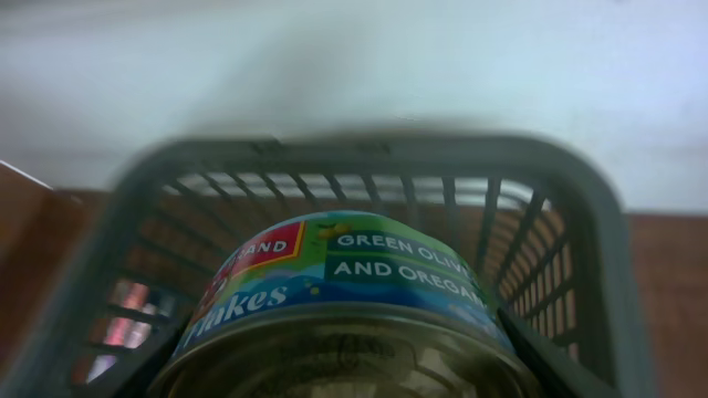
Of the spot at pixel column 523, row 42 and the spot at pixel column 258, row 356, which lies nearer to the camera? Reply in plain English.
Out of the spot at pixel column 523, row 42 and the spot at pixel column 258, row 356, closest to the camera is the spot at pixel column 258, row 356.
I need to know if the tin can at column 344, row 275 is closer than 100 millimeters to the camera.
yes
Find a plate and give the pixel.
I can't see the plate here.
